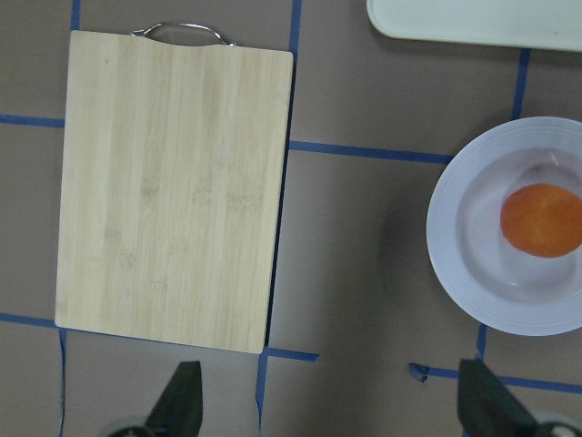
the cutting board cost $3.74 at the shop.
> Depth of pixel x=341, y=394 from the viewer? Use centimetres. Return JSON.
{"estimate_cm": 48.5}
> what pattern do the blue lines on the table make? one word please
grid
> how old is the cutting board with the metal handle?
can't tell its age from a photo.
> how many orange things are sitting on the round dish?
just one
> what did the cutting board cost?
it cost $3.74.
